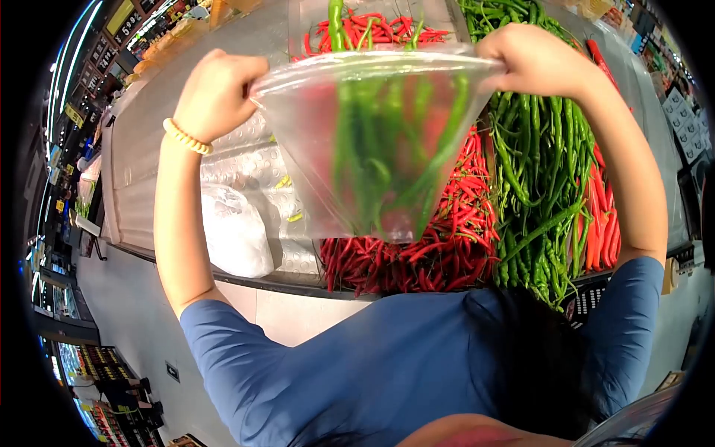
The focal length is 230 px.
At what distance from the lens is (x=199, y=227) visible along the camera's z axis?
209 mm

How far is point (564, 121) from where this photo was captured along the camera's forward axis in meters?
0.29

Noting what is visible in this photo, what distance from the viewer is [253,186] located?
534 mm

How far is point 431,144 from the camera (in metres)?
0.30

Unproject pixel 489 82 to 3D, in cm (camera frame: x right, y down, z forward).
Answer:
(12.3, -13.6, 17.9)

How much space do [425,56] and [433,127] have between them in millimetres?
139

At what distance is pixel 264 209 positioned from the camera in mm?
542

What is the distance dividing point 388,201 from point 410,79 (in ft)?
0.63

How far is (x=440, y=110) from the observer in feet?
0.88

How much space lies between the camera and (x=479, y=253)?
0.42 m

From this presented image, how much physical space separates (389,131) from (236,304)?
1836 millimetres

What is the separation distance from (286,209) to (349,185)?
267 millimetres

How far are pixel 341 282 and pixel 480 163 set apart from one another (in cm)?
37.6

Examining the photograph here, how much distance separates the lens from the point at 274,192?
0.53 meters

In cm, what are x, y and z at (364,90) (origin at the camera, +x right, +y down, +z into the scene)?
(-0.4, -14.6, 23.7)

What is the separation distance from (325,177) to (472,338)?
0.28 m

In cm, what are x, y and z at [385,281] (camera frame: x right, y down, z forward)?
(3.4, 12.9, 44.2)

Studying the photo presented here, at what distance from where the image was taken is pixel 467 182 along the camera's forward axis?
40.3 centimetres
